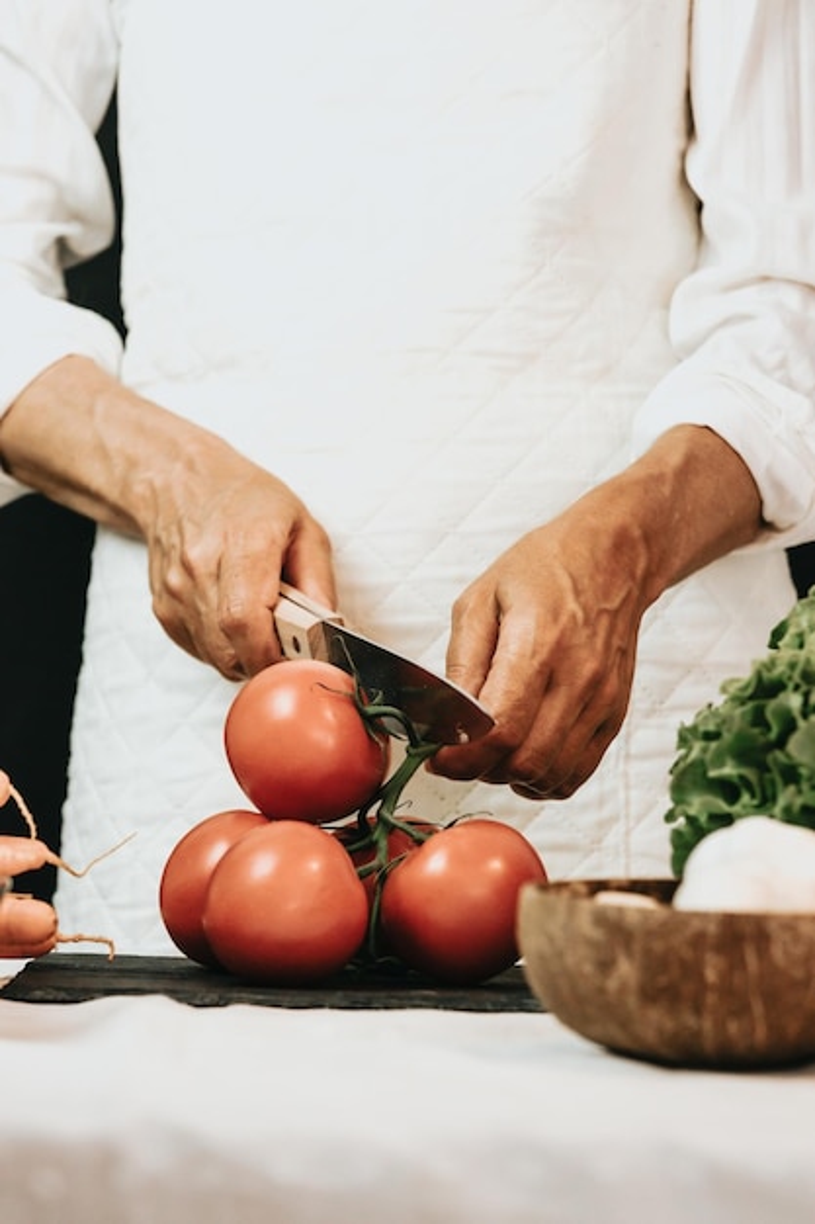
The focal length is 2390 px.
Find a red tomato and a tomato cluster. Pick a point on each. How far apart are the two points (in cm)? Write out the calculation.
Red tomato: at (460, 902), depth ≈ 100.9 cm
Tomato cluster: at (339, 849), depth ≈ 101.2 cm
Gap across the image ≈ 5.6 cm
Depth gap = 101.2 - 100.9 = 0.3 cm
Distance = √(gap across the image² + depth gap²) = √(5.6² + 0.3²) = 5.6 cm
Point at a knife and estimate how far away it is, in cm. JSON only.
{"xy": [378, 671], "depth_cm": 105.8}
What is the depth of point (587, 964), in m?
0.783
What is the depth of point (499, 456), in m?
1.378
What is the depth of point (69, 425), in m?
1.369
